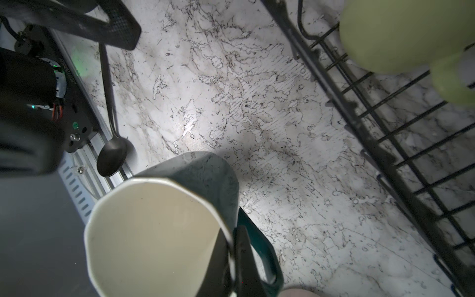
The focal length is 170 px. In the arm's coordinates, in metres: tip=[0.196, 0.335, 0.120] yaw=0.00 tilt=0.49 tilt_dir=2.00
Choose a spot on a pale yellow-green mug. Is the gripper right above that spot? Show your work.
Pale yellow-green mug: pixel (396, 35)
Where the gripper would land: (252, 186)
Gap right in the picture: about 0.099 m
Gap up in the picture: about 0.115 m
Picture right, in the arm's axes = (cos(yaw), sin(yaw)) = (cos(0.00), sin(0.00)) = (1.000, 0.000)
Picture up, in the arm's axes = (-sin(yaw), cos(yaw)) = (0.000, 1.000)
Move = gap right * picture right + gap up * picture up = 0.099 * (1.000, 0.000) + 0.115 * (0.000, 1.000) = (0.099, 0.115) m
Target = tip + move = (0.196, 0.335) + (0.099, 0.115) = (0.295, 0.450) m
Length of the move = sqrt(0.099^2 + 0.115^2) = 0.152 m
Lined up (within 0.02 m)? 0.152 >= 0.02, so no
